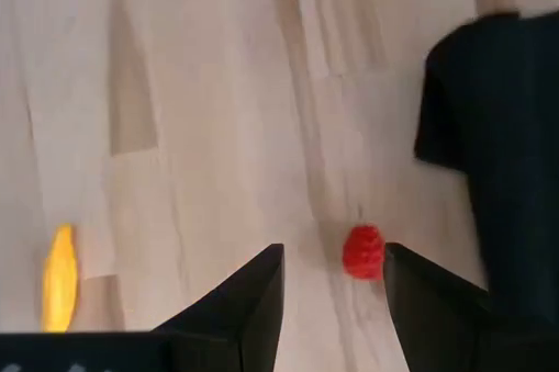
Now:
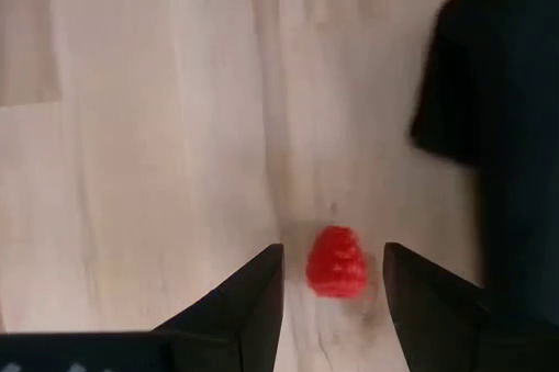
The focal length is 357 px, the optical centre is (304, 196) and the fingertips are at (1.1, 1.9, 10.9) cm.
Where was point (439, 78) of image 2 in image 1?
[431, 107]
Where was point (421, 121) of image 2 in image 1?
[421, 139]
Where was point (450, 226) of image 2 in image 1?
[453, 220]
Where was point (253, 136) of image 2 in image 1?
[295, 162]
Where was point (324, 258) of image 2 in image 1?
[354, 248]
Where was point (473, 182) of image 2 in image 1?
[466, 185]
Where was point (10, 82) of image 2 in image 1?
[123, 136]
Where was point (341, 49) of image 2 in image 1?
[357, 93]
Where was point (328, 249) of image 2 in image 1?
[357, 241]
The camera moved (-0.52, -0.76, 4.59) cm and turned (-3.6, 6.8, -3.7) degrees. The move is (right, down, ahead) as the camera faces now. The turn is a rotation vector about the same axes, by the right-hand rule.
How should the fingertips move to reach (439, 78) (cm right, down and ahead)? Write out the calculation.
In image 1: (431, 107)
Lens distortion: small
With the camera's turn undone = (431, 107) rotated by (3.6, -6.8, 3.7) degrees = (393, 93)
Shift in x = 393 - 439 = -46 px
Pixels from centre = 393 - 304 = 89 px
Depth = (focal length * move right - pixels from centre * move ahead) / shift = (357 * (-0.52) - 89 * 4.59) / (-46) = (-185.64 - 408.51) / (-46) = -594.15 / (-46) = 12.9 cm
Right of the camera = (x - centre x) * depth / focal length = (439 - 304) * 12.9 / 357 = 4.9 cm
Down from the camera = (y - centre y) * depth / focal length = (78 - 196) * 12.9 / 357 = -4.3 cm
From the fingertips = (right, down, depth) - fingertips = (4.9, -4.3, 12.9) - (1.1, 1.9, 10.9) = (3.8, -6.2, 2.0) cm
If I closed now, would that point be between the fingertips? no
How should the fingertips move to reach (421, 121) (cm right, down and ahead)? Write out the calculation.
In image 1: (421, 139)
Lens distortion: small
With the camera's turn undone = (421, 139) rotated by (3.6, -6.8, 3.7) degrees = (381, 124)
Shift in x = 381 - 421 = -40 px
Pixels from centre = 381 - 304 = 77 px
Depth = (focal length * move right - pixels from centre * move ahead) / shift = (357 * (-0.52) - 77 * 4.59) / (-40) = (-185.64 - 353.43) / (-40) = -539.07 / (-40) = 13.5 cm
Right of the camera = (x - centre x) * depth / focal length = (421 - 304) * 13.5 / 357 = 4.4 cm
Down from the camera = (y - centre y) * depth / focal length = (121 - 196) * 13.5 / 357 = -2.8 cm
From the fingertips = (right, down, depth) - fingertips = (4.4, -2.8, 13.5) - (1.1, 1.9, 10.9) = (3.3, -4.7, 2.6) cm
If I closed now, would that point be between the fingertips? no
